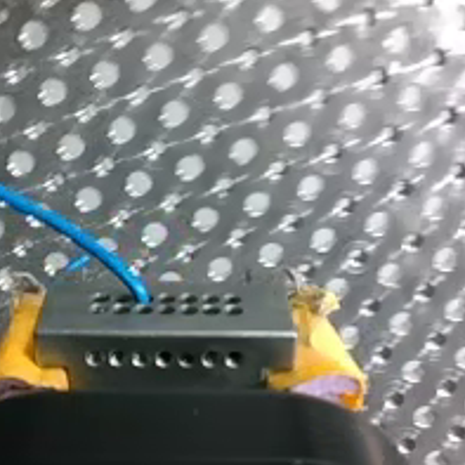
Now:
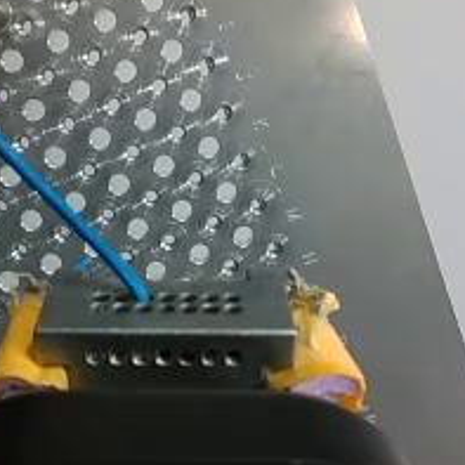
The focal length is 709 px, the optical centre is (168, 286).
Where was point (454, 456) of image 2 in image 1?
out of view
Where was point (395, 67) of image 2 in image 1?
out of view
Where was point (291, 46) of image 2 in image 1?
out of view
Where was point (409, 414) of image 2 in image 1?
out of view
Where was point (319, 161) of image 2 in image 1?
out of view
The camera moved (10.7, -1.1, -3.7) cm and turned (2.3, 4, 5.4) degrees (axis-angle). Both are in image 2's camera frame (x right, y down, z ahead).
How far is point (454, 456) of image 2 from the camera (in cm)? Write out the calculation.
Same point in image 1: out of view, so can't triangulate
Depth by eye ≈ 35.9 cm
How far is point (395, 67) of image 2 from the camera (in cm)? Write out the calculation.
Same point in image 1: out of view, so can't triangulate
Depth by eye ≈ 33.3 cm
